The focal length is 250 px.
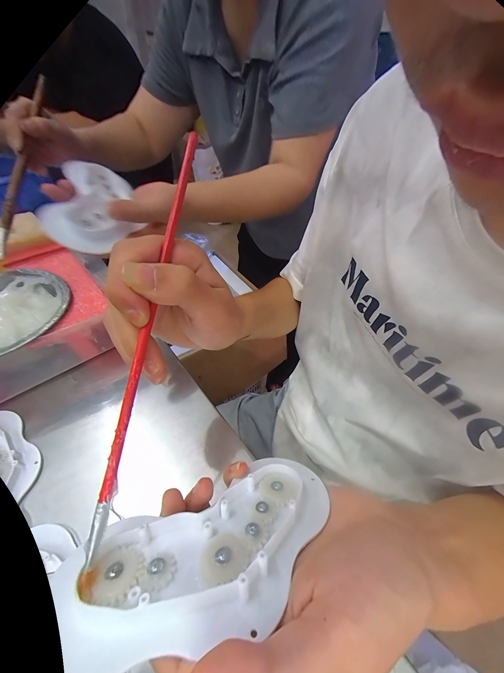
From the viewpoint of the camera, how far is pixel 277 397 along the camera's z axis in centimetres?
48.0

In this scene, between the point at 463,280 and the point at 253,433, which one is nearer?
the point at 463,280

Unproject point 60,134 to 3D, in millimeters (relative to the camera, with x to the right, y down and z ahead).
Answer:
(-260, -274, 334)

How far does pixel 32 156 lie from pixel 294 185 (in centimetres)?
38.4

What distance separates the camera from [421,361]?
0.215 m

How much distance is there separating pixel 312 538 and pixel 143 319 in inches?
5.94

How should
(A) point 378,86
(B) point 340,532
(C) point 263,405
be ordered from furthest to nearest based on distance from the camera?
(C) point 263,405
(A) point 378,86
(B) point 340,532

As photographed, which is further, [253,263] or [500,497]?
[253,263]

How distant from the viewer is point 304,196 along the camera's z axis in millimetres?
433

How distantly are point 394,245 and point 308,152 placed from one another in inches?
11.24

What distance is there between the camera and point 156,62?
1.573ft

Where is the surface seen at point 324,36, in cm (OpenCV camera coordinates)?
(9.0, -37.5, 30.7)

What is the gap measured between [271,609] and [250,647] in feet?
0.062

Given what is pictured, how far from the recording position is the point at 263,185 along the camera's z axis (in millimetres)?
386

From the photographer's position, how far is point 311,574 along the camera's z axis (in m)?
0.111

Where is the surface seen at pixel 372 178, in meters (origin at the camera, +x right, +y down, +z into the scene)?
(0.105, -0.139, 0.216)

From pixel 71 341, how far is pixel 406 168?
38.4cm

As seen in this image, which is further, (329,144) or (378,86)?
(329,144)

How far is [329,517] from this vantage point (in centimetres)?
14.4

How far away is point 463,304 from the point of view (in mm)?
170

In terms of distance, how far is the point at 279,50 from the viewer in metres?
0.336

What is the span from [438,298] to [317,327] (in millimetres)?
177

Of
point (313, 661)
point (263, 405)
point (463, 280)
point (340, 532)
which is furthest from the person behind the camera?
point (263, 405)
